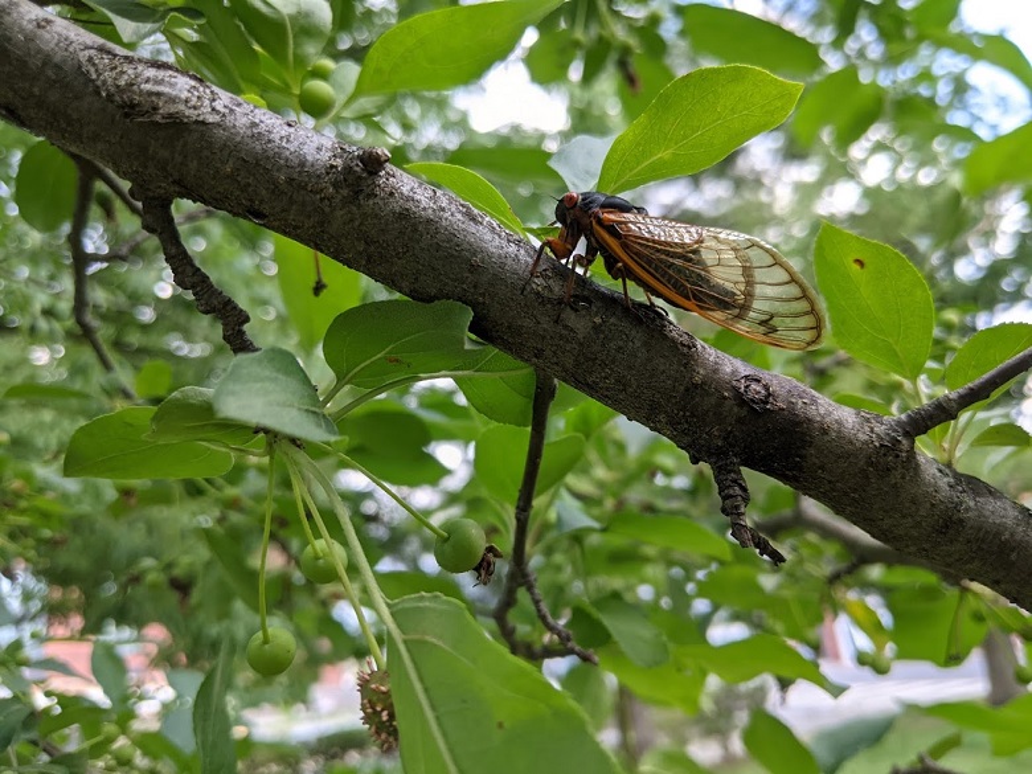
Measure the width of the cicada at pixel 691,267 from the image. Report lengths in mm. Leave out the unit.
12
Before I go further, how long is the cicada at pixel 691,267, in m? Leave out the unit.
0.040
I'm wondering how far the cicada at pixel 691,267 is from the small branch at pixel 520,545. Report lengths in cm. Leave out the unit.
5.2
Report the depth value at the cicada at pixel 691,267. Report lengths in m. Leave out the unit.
0.168
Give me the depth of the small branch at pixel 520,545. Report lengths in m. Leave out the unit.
0.190
